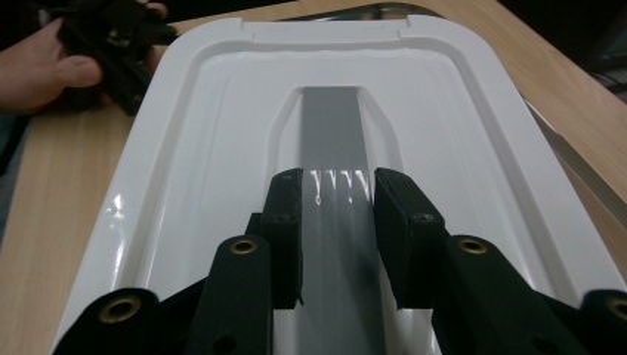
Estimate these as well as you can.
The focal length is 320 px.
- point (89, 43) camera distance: 25.3 cm.
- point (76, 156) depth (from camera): 30.3 cm.
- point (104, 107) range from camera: 34.0 cm.
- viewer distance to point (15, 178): 29.8 cm.
